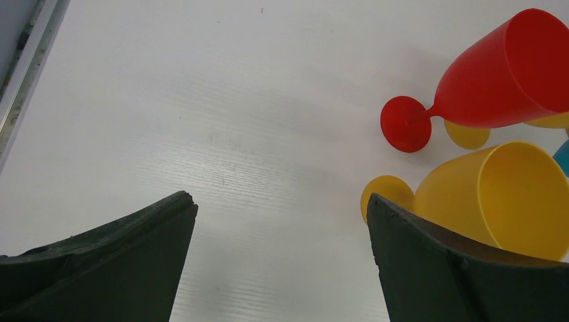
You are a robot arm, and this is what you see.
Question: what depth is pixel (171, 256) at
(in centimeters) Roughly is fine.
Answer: The camera sees pixel (171, 256) at a depth of 12 centimeters.

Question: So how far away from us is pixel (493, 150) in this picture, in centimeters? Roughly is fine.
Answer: Along the camera's viewing axis, pixel (493, 150) is 19 centimeters out.

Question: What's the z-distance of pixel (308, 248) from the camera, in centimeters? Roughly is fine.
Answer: Measured from the camera, pixel (308, 248) is 32 centimeters away.

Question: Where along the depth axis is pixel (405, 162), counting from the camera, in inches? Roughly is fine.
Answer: Pixel (405, 162) has a depth from the camera of 14 inches.

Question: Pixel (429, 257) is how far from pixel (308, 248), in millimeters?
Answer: The straight-line distance between pixel (308, 248) and pixel (429, 257) is 248 millimeters.

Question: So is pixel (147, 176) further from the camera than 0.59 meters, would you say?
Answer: Nope.

